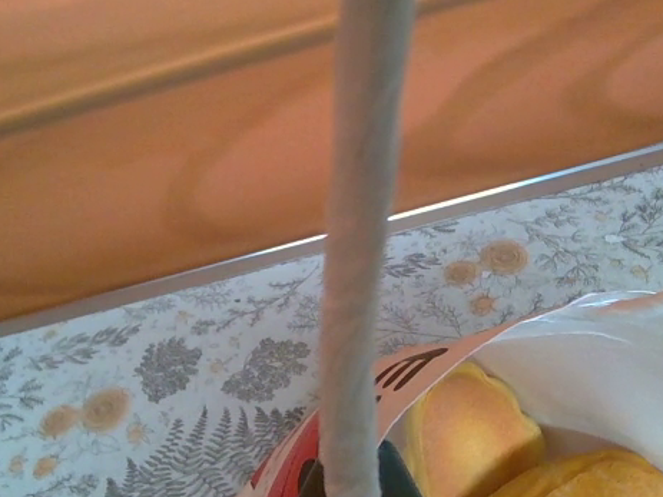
<question>Depth to the smaller roll near (461, 426), please. Roughly is fine. Answer in a sentence.</question>
<answer>The smaller roll near (461, 426) sits about 25 centimeters away.</answer>
<question>is the spot at (37, 290) behind the spot at (317, 119) depth-wise</question>
<answer>yes</answer>
<question>So how far away from us is the spot at (480, 227) in this picture? Roughly is fine. Tell me briefly.</question>
<answer>51 centimeters, roughly.</answer>
<question>depth of the spot at (394, 330)
Roughly is fine. Answer in a sentence.</question>
<answer>The camera is 45 centimeters from the spot at (394, 330).</answer>
<question>what depth is the spot at (43, 277) at
Roughly is fine. Answer in a sentence.</question>
<answer>I'd estimate 56 centimeters.</answer>
